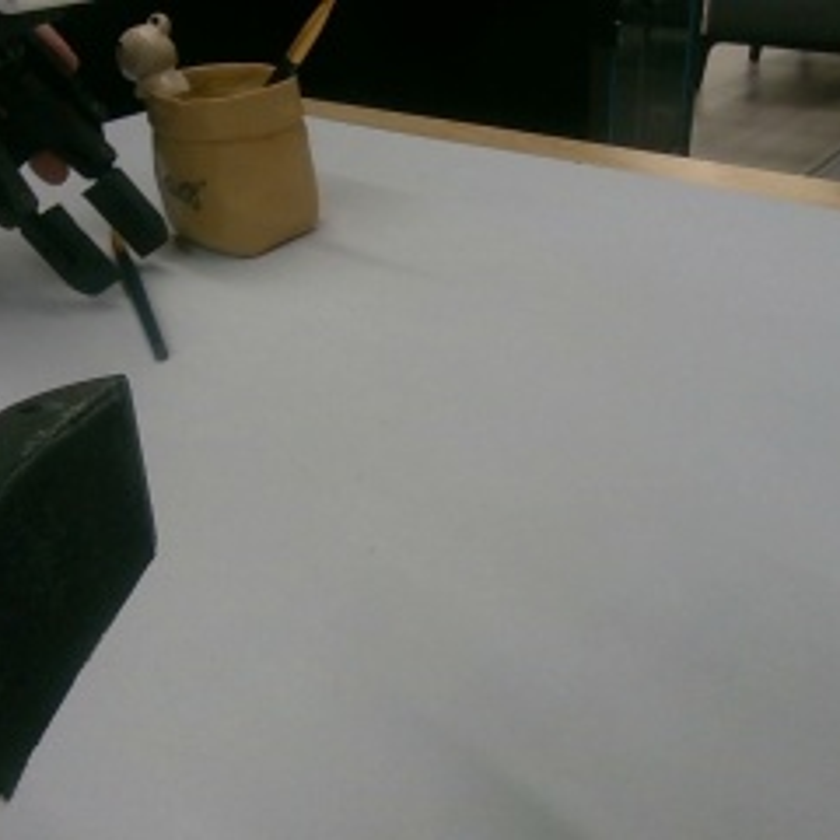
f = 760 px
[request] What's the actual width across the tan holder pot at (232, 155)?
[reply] 3.0 inches.
